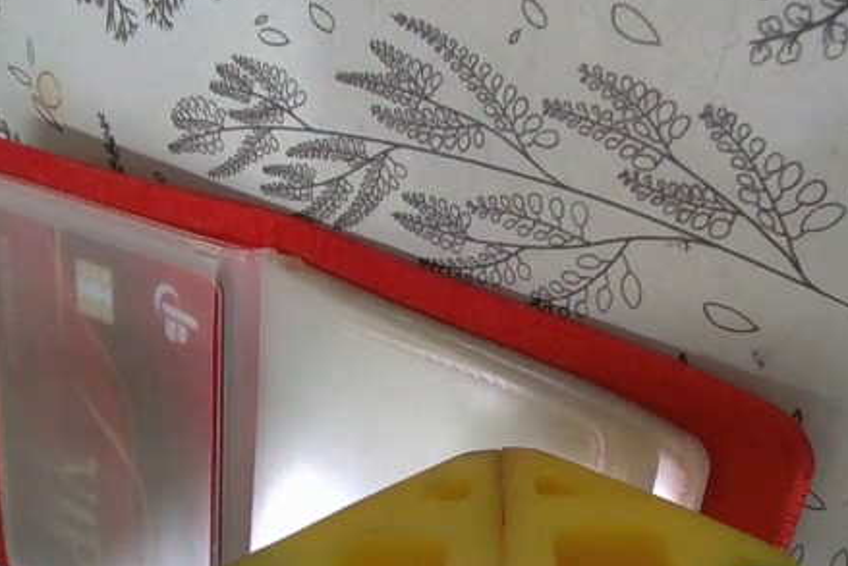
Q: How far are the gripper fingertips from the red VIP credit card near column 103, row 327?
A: 8.4 centimeters.
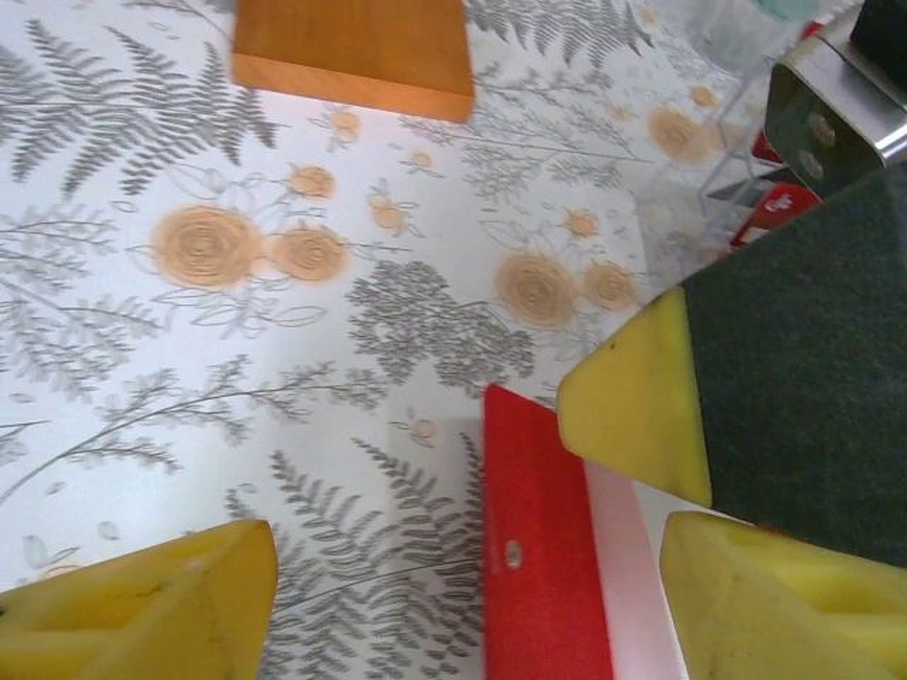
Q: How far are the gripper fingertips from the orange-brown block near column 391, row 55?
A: 26.4 centimeters.
